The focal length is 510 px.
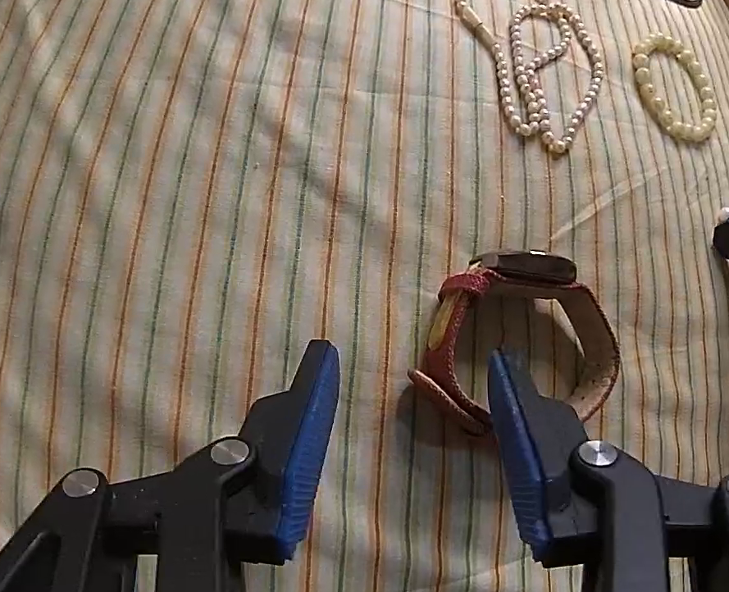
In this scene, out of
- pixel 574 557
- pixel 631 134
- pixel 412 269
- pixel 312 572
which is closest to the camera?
pixel 574 557

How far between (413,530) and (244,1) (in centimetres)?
18.0

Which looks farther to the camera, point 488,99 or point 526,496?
point 488,99

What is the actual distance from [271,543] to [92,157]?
12.0 centimetres

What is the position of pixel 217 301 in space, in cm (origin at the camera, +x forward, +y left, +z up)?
(13.6, 4.0, -0.2)

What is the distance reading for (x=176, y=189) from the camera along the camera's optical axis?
13.7 cm

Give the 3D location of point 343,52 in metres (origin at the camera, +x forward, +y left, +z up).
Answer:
(0.157, 0.008, 0.081)

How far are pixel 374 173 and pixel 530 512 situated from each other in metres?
0.111

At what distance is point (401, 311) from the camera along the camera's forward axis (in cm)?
14.8

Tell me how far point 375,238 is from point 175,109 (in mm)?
74

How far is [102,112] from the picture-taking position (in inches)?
5.28

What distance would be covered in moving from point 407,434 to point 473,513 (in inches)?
1.29

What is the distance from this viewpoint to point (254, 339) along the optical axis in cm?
13.7

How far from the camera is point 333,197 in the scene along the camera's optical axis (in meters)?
0.148

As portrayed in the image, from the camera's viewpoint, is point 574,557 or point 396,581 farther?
point 396,581

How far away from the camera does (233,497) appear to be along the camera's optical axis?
75mm

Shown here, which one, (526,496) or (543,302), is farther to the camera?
(543,302)

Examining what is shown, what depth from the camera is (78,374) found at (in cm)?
12.3

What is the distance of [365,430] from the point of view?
0.139m

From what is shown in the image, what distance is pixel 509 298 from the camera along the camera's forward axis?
156 mm

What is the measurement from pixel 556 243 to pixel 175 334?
12.5 centimetres

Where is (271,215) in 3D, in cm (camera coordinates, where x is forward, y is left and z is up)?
(14.3, 2.7, 2.3)

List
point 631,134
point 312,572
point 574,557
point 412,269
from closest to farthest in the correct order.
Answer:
point 574,557
point 312,572
point 412,269
point 631,134
